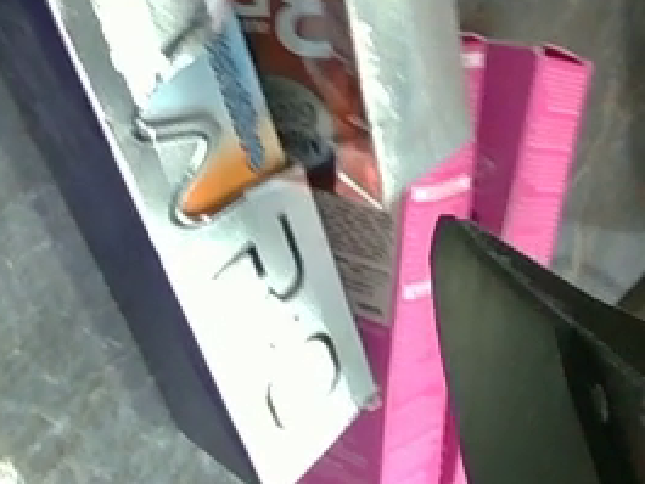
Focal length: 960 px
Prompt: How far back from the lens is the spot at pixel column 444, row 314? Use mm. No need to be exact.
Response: 147

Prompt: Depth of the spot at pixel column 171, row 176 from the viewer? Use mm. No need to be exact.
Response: 206

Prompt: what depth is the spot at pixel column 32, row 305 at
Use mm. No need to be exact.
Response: 238

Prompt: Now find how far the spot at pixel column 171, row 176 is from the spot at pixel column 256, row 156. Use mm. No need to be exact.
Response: 26

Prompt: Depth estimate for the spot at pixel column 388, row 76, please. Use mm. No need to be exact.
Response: 221

